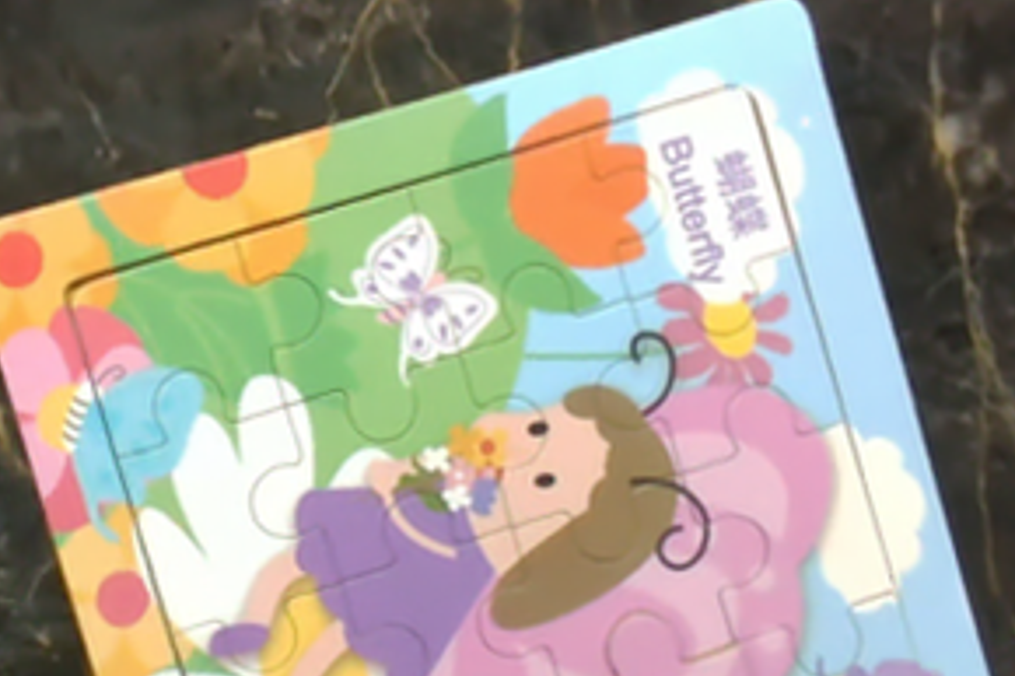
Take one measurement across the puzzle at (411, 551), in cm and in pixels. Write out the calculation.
Actual size ≈ 14.8 cm
Endpoints: (88, 644), (913, 409)
Size in pixels = √((913 - 88)² + (644 - 409)²) = 858 px
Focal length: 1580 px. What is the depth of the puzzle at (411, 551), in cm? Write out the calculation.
Depth = focal length × actual size / size in pixels = 1580 × 14.8 / 858 = 27.3 cm
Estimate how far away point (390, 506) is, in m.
0.266
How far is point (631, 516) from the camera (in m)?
0.270
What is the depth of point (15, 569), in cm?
26.2
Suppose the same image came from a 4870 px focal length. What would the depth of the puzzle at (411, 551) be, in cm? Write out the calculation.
Depth = focal length × actual size / size in pixels = 4870 × 14.8 / 858 = 84.0 cm
